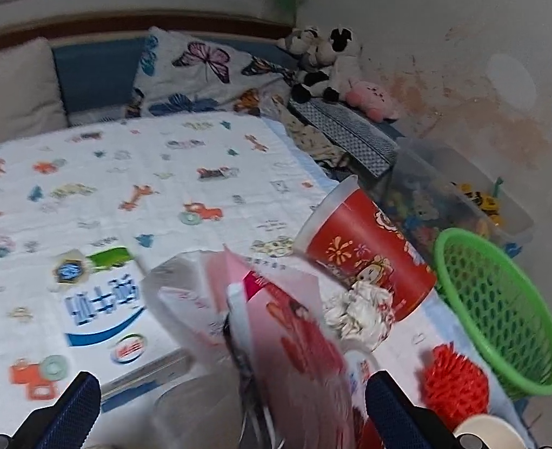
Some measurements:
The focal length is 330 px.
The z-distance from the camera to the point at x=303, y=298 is 23 centimeters.
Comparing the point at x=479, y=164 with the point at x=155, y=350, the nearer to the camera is the point at x=155, y=350.
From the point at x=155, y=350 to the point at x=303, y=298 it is 11 centimeters.
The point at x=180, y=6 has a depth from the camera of 154 centimeters.
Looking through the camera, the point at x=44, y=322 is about 19 centimeters away.
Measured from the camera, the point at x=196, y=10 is 161 centimeters away.
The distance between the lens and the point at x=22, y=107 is 77 centimeters.
